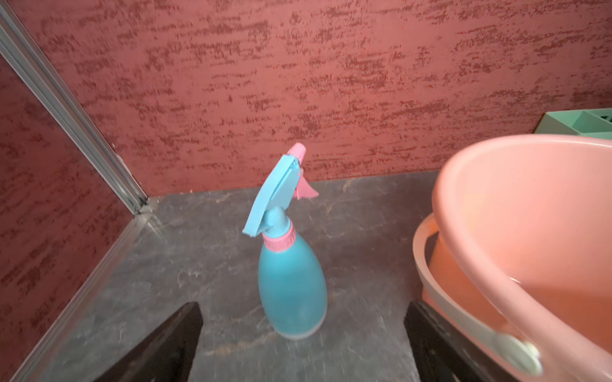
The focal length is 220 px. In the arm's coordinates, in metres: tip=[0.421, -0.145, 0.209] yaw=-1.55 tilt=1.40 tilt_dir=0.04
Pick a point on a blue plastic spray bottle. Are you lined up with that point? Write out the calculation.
Blue plastic spray bottle: at (291, 281)
Where the gripper would land if lowered straight down: below the picture
Gap right in the picture: about -0.022 m
Gap up in the picture: about 0.071 m
Picture right, in the arm's axes = (cos(yaw), sin(yaw)) = (cos(-1.55), sin(-1.55)) = (0.021, -1.000)
Picture up, in the arm's axes = (-sin(yaw), cos(yaw)) = (1.000, 0.021)
Move = gap right * picture right + gap up * picture up = -0.022 * (0.021, -1.000) + 0.071 * (1.000, 0.021) = (0.071, 0.023) m
Goal = tip + move = (0.421, -0.145) + (0.071, 0.023) = (0.492, -0.122) m
Length of the move = sqrt(0.071^2 + 0.023^2) = 0.075 m
Lined up (within 0.02 m)? 0.075 >= 0.02, so no
